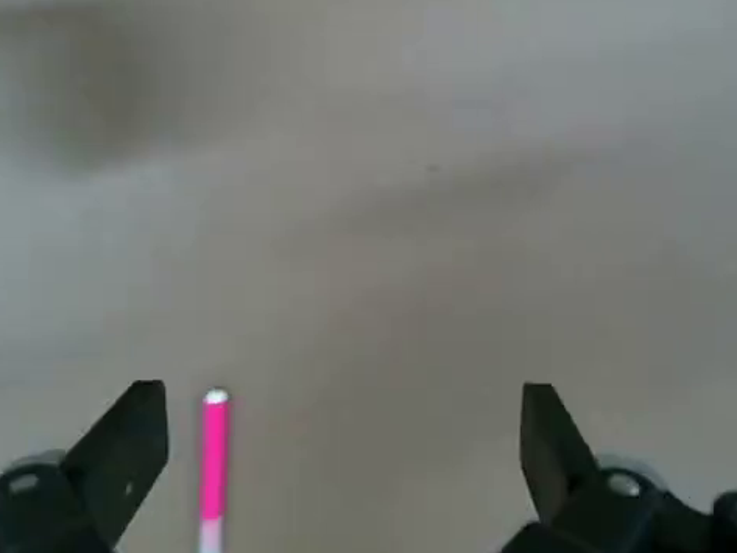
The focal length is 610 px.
**What distance along the pointing axis separates the jaws from the pink pen near (212,466) (centimeters)? Round it. Digits only.**
27

**Move the jaws to point at the pink pen near (212,466): how far each way (centimeters)? Round it. Digits only. Count left and down as positive.**
(12, 19)

